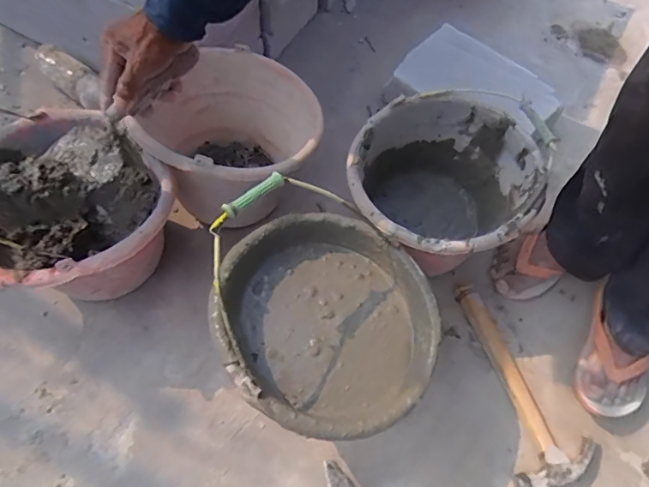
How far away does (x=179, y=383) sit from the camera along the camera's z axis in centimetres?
76.1

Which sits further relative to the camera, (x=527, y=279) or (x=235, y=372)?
(x=527, y=279)

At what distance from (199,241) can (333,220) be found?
31.5 cm

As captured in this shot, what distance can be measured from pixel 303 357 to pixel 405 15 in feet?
3.00

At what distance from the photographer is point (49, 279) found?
0.62m

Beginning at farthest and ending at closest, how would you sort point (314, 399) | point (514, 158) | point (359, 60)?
1. point (359, 60)
2. point (514, 158)
3. point (314, 399)

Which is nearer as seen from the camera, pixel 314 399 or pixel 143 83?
pixel 143 83

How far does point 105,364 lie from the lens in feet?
2.52

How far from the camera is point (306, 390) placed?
24.25 inches

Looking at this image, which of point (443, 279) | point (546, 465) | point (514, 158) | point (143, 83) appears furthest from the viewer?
point (443, 279)

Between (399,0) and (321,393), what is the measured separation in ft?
3.30

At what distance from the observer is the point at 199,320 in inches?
31.73

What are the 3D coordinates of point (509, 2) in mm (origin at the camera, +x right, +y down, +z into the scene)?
(460, -599, 1213)

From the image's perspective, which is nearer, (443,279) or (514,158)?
(514,158)

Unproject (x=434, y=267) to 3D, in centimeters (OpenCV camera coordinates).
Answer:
(19.1, 4.1, 85.7)

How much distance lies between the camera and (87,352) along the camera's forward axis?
2.550 feet

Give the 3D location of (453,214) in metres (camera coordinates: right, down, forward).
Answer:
(0.230, -0.051, 0.878)

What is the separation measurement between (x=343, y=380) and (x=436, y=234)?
0.35 meters

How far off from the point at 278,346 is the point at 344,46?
767 millimetres

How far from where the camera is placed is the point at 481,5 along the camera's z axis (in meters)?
1.20

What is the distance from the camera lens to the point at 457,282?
33.73 inches

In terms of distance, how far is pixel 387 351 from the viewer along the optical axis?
25.19 inches

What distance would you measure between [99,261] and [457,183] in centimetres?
60.1
